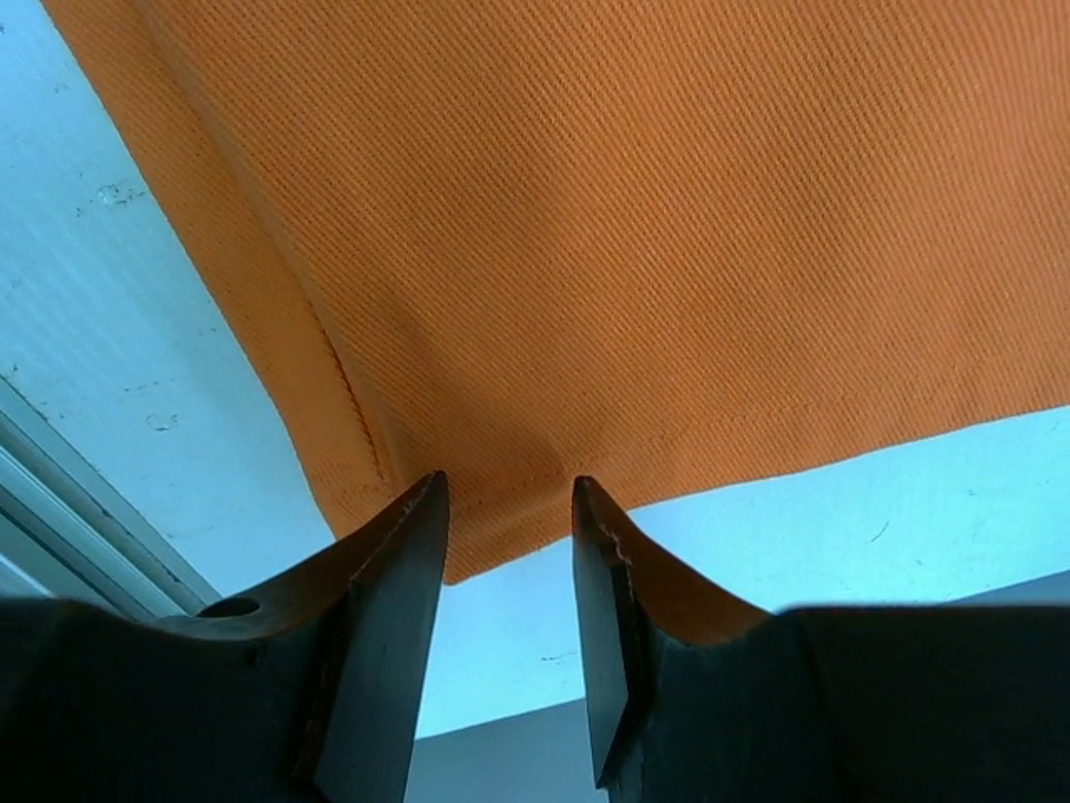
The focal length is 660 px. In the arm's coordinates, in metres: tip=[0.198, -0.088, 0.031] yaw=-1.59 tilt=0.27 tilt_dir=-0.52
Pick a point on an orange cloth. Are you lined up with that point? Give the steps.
Orange cloth: at (662, 250)
Going straight down, the gripper lands at: (502, 445)
Error right in the picture: about 0.035 m
Error up in the picture: about 0.048 m
Picture right, in the arm's axes = (cos(yaw), sin(yaw)) = (cos(-1.59), sin(-1.59)) = (-0.019, -1.000)
Picture up, in the arm's axes = (-sin(yaw), cos(yaw)) = (1.000, -0.019)
Move = error right * picture right + error up * picture up = 0.035 * (-0.019, -1.000) + 0.048 * (1.000, -0.019) = (0.047, -0.036) m
New position = tip + move = (0.198, -0.088) + (0.047, -0.036) = (0.245, -0.124) m
Distance to move = sqrt(0.047^2 + (-0.036)^2) = 0.059 m
Lined up (within 0.02 m)? 0.059 >= 0.02, so no
